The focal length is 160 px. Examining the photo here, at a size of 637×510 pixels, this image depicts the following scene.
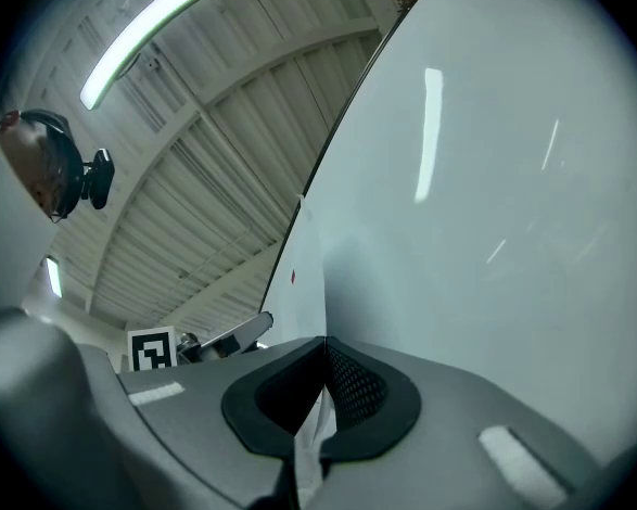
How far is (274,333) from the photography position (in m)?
0.414

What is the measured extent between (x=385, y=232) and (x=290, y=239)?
0.862ft

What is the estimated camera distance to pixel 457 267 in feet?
0.264

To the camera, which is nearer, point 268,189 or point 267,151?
point 267,151

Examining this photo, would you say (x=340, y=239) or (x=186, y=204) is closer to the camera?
(x=340, y=239)

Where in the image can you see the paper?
(310, 267)

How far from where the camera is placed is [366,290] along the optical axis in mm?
146

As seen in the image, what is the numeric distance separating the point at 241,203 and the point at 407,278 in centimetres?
159.6

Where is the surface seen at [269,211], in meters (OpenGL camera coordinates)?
(-0.479, 0.431, -1.556)

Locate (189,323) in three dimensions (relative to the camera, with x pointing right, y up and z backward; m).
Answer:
(-2.404, -1.246, -2.463)

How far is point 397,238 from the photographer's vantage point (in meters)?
0.123

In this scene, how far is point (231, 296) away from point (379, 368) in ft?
8.692

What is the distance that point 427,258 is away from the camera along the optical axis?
100 mm

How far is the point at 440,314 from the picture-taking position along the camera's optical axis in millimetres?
85

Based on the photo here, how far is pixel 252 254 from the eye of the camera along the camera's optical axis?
6.149 feet

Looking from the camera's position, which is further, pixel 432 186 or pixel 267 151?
pixel 267 151

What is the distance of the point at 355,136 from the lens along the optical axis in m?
0.190

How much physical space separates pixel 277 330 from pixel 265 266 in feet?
5.010
